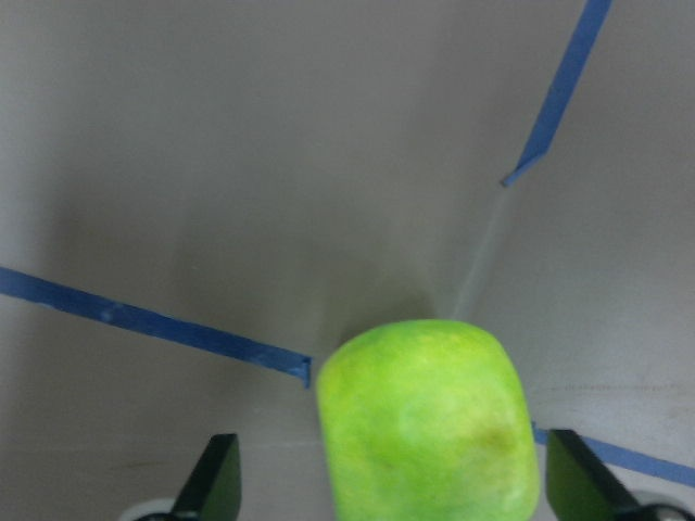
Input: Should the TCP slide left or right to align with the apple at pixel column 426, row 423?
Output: The answer is right.
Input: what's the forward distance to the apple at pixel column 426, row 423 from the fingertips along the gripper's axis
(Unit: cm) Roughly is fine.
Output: Roughly 1 cm ahead of the tips.
